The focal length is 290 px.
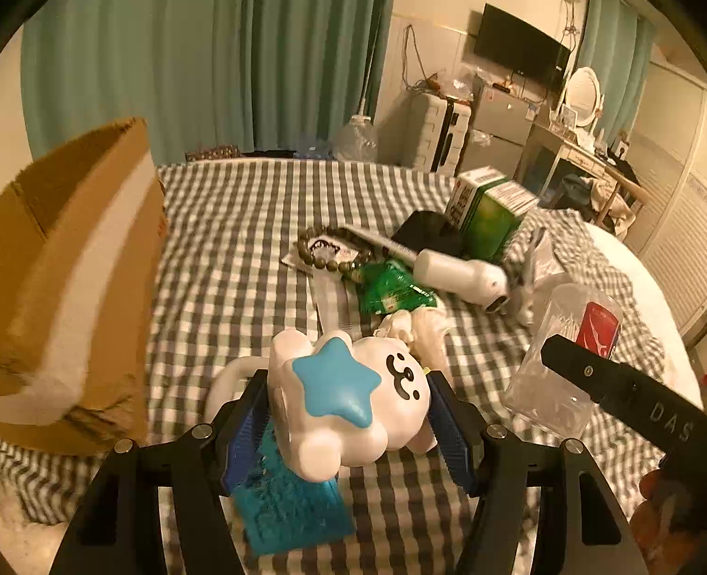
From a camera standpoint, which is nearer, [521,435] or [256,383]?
[256,383]

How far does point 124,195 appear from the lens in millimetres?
157

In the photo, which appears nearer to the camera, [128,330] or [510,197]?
[128,330]

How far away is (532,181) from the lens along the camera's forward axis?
161.2cm

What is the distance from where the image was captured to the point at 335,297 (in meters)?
0.252

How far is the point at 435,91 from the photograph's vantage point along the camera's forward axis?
1275mm

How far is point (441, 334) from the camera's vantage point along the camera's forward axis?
204 millimetres

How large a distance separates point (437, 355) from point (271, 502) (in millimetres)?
152

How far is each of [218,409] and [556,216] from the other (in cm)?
61.0

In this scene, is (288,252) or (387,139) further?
(387,139)

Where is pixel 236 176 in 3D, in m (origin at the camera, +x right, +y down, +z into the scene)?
(-0.163, -0.159, 0.360)

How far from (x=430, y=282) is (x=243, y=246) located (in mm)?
186

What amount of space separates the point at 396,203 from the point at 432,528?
1.150ft

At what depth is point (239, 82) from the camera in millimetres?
1370

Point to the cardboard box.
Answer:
(76, 281)

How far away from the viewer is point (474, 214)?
0.269 metres

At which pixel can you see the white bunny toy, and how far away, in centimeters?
[350,398], 8.5 centimeters

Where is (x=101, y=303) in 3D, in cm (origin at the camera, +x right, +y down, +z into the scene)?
(-14.5, 0.7, 11.7)

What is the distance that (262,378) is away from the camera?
10.3 cm
